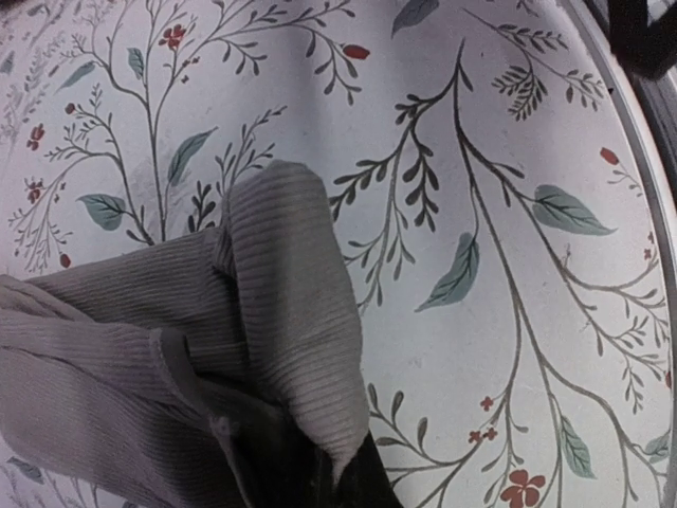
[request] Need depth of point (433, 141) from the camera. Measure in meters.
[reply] 0.114 meters
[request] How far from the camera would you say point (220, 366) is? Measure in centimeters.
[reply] 9.1 centimeters
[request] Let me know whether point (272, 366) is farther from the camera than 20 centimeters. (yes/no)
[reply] No
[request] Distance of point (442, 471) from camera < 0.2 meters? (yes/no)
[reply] Yes
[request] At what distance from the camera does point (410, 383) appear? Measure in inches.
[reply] 4.0 inches
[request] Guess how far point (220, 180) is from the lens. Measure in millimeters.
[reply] 121 millimeters
